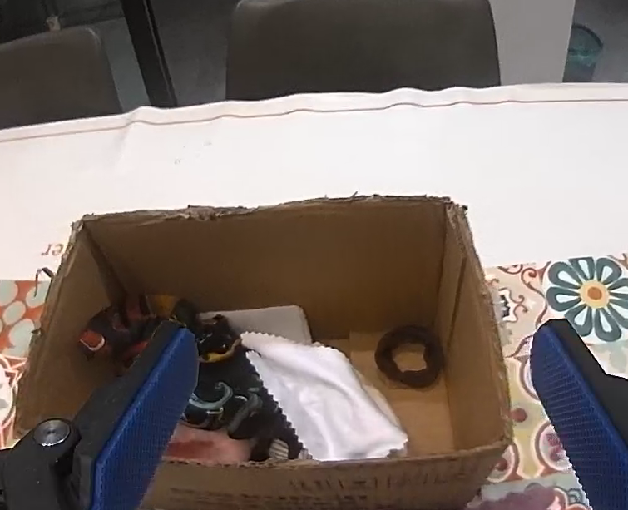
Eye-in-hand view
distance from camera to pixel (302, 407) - 0.30 meters
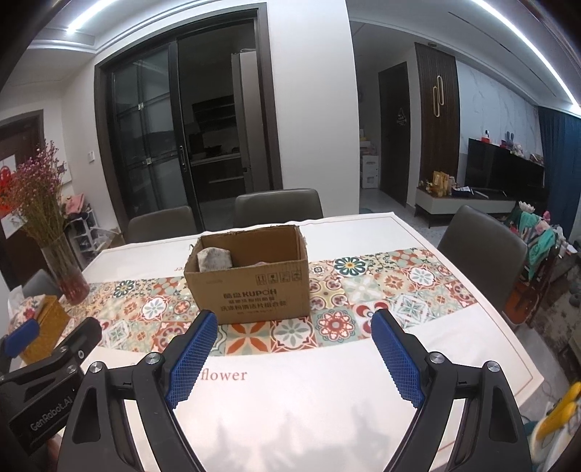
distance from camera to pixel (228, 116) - 3.12 meters
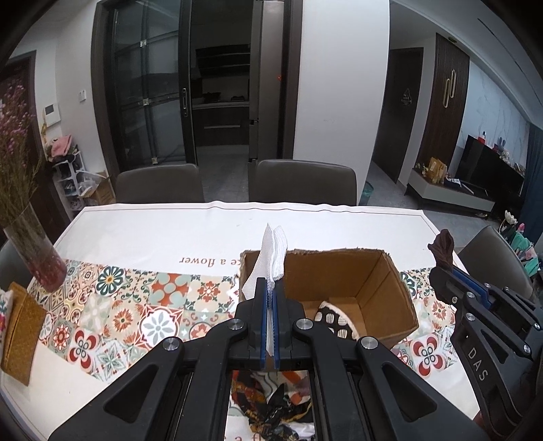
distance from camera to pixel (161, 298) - 0.39 meters
